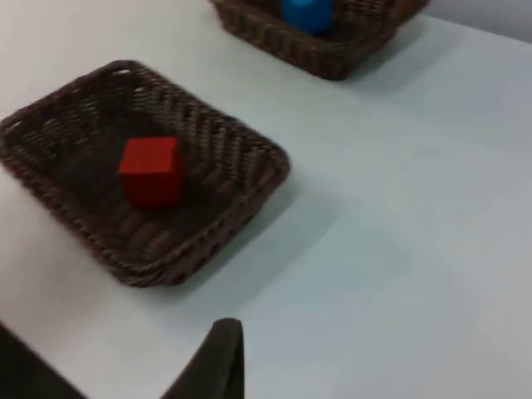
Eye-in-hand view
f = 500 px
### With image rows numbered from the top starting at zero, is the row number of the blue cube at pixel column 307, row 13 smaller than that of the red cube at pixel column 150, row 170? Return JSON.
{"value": "yes"}

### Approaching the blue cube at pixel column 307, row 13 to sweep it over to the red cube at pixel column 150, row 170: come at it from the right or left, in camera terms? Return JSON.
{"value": "right"}

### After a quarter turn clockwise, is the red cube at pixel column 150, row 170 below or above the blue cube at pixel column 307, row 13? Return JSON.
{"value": "above"}

